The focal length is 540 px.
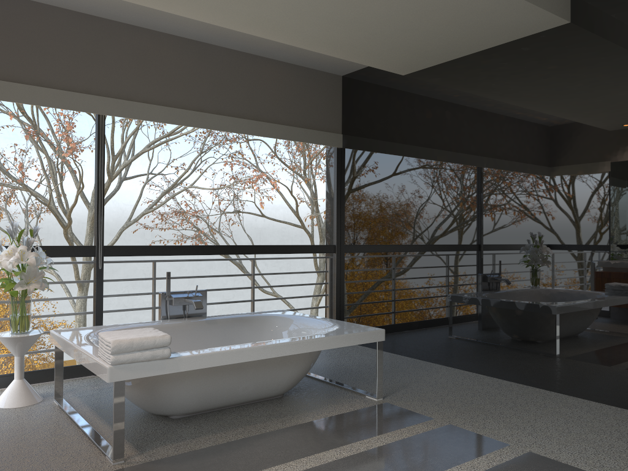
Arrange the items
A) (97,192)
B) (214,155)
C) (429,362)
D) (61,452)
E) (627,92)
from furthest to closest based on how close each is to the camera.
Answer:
(214,155), (429,362), (97,192), (627,92), (61,452)

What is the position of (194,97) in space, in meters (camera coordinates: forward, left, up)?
(5.07, 1.11, 1.24)

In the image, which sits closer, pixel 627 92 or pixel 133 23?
pixel 627 92

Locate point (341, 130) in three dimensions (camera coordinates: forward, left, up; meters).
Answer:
(6.16, -0.31, 1.13)

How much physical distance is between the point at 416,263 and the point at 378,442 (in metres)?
2.41

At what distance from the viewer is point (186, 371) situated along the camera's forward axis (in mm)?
3241

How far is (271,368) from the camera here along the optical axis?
363 centimetres

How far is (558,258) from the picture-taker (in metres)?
4.12

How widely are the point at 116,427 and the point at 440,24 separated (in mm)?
3503

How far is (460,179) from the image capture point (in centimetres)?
485

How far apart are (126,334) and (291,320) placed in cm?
179

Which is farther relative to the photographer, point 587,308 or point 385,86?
point 385,86

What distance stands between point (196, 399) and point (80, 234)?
3263mm

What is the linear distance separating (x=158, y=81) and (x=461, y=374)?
3.70m

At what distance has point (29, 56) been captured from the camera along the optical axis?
4233 mm

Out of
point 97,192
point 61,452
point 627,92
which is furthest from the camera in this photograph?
point 97,192

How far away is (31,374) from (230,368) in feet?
6.24

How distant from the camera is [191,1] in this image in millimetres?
3752

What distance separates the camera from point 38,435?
3.16 meters

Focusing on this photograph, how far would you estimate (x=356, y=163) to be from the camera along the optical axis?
596 centimetres

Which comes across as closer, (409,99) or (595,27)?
(595,27)

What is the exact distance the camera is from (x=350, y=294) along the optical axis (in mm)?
6003

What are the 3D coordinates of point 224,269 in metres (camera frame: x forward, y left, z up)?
(6.86, 1.13, -0.50)
